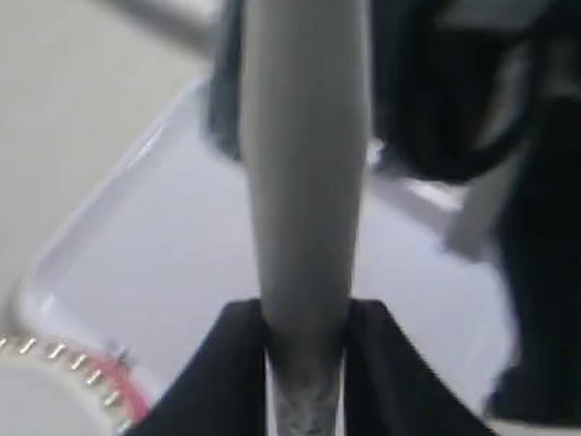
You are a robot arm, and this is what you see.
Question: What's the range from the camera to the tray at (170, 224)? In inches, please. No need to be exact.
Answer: Approx. 17 in.

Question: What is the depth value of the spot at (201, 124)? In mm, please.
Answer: Approx. 471 mm.

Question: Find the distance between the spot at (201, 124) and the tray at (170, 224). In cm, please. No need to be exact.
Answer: Approx. 7 cm.

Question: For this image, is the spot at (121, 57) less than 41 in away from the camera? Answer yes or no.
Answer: Yes.

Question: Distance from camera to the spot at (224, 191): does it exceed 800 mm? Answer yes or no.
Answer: No.

